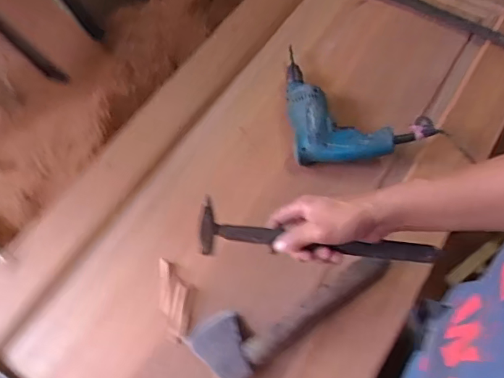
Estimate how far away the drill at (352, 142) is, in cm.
86.7
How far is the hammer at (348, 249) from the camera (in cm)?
57.9
